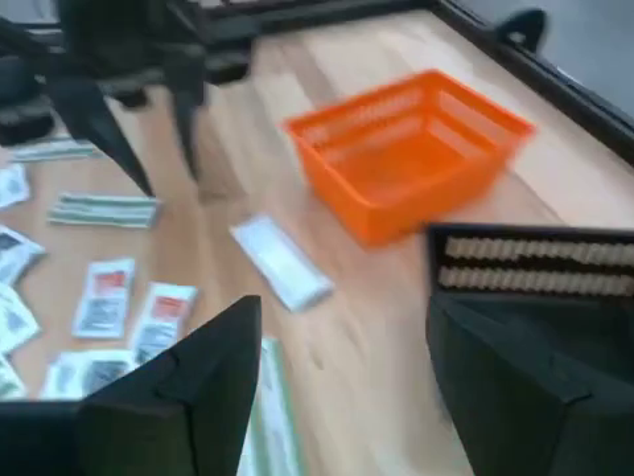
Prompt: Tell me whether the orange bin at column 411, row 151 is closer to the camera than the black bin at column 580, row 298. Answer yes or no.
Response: No

